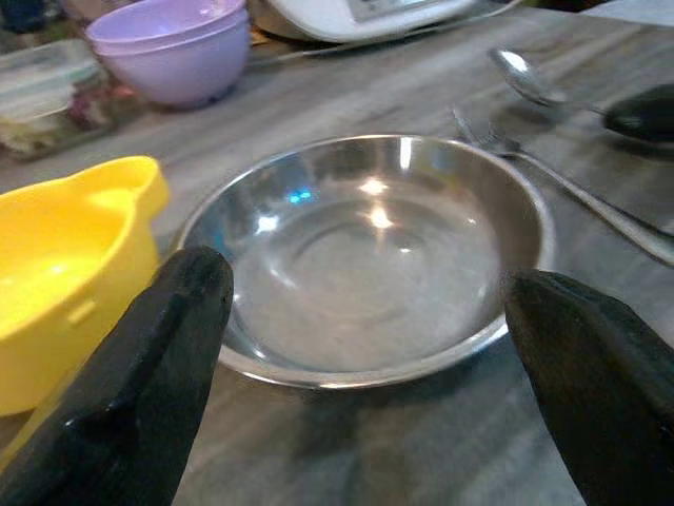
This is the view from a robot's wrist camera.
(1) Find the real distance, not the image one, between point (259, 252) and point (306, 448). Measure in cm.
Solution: roughly 9.2 centimetres
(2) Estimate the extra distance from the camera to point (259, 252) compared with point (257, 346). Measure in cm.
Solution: roughly 3.3 centimetres
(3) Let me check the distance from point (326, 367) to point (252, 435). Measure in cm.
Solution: roughly 3.5 centimetres
